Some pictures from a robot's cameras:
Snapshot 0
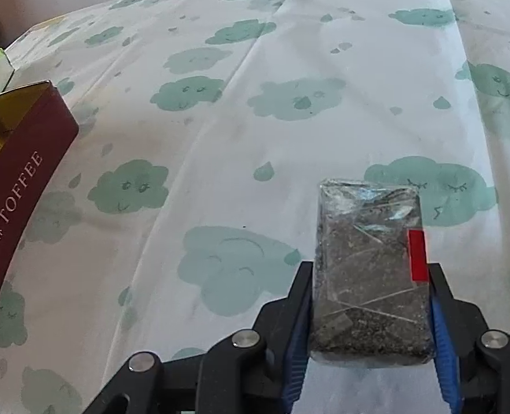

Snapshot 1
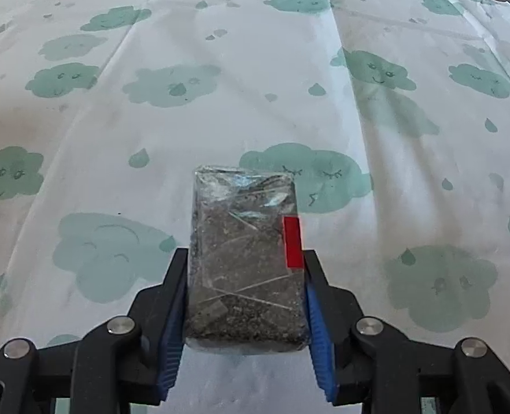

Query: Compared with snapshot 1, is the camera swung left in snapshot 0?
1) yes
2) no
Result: 1) yes
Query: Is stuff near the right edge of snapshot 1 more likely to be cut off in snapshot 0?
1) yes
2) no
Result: 1) yes
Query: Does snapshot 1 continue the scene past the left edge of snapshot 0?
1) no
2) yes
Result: 1) no
